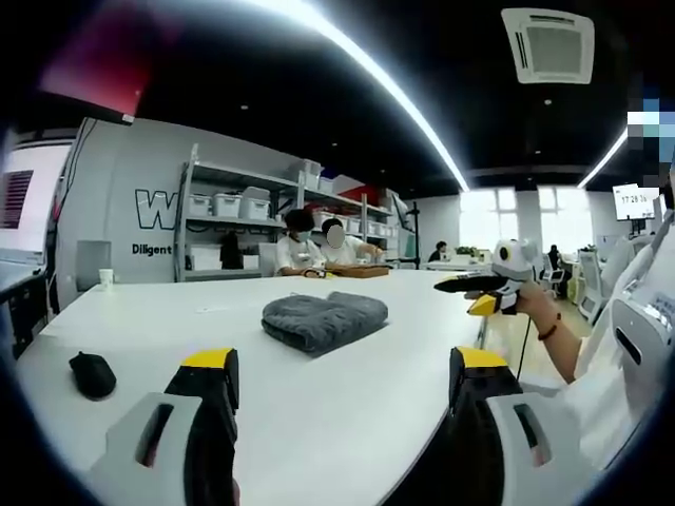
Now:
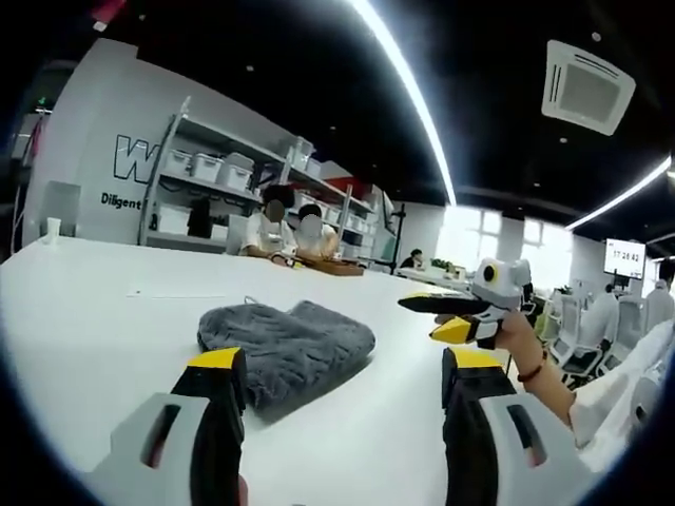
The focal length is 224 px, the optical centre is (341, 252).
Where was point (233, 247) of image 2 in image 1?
[267, 271]
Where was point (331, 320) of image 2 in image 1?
[354, 299]
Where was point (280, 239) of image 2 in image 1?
[309, 257]
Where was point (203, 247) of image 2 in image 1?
[240, 276]
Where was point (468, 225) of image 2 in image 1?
[485, 207]
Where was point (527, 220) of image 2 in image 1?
[540, 189]
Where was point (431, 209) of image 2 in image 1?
[447, 199]
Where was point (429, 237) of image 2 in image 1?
[451, 227]
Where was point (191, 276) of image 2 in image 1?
[241, 295]
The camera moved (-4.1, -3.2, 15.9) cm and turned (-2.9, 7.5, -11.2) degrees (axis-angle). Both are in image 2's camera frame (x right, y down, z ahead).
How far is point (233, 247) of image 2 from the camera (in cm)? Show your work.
Match in image 1: (267, 271)
Lens distortion: too large to triangulate
Estimated depth ≈ 175.6 cm
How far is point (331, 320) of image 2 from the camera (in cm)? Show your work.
Match in image 1: (354, 299)
Lens distortion: small
Corrected for the turn = (354, 299) rotated by (2.9, -7.5, 11.2) degrees = (317, 286)
Disparity in y = 286 - 320 = -34 px
Pixels from centre = 286 - 252 = 34 px
Depth = (focal length × move down - pixels from centre × move ahead) / disparity = (224 × (-3.2) - 34 × 15.9) / (-34) = (-716.8 - 540.6) / (-34) = -1257.4 / (-34) = 37.0 cm
